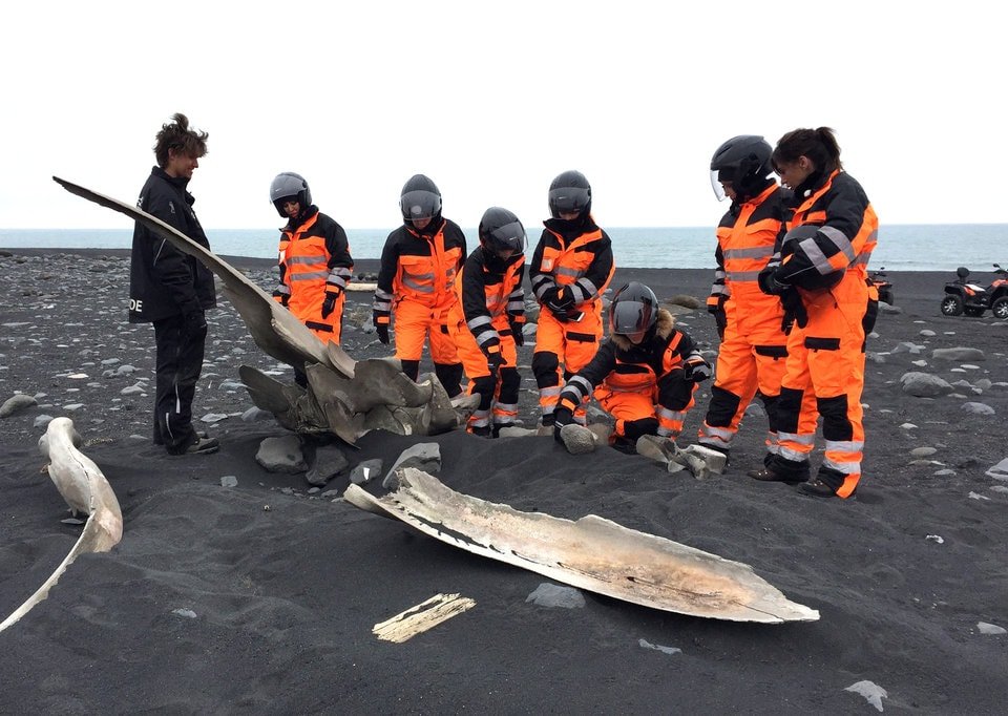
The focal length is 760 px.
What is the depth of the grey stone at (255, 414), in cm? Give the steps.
Endpoints: (241, 418), (270, 413)
Physical span ≈ 26.0 cm
Span in the image = √((270 - 241)² + (418 - 413)²) = 29 px
Depth = focal length × physical span / span in the image = 760 × 26.0 / 29 = 681.4 cm
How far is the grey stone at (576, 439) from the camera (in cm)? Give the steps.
Endpoints: (559, 437), (597, 437)
Physical span ≈ 25.2 cm
Span in the image = 597 - 559 = 38 px
Depth = focal length × physical span / span in the image = 760 × 25.2 / 38 = 504.0 cm
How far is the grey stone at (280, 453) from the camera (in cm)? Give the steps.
Endpoints: (255, 455), (304, 455)
Physical span ≈ 34.3 cm
Span in the image = 304 - 255 = 49 px
Depth = focal length × physical span / span in the image = 760 × 34.3 / 49 = 532.0 cm
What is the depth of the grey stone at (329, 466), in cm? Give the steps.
Endpoints: (336, 446), (319, 487)
Physical span ≈ 30.2 cm
Span in the image = √((336 - 319)² + (487 - 446)²) = 44 px
Depth = focal length × physical span / span in the image = 760 × 30.2 / 44 = 521.6 cm
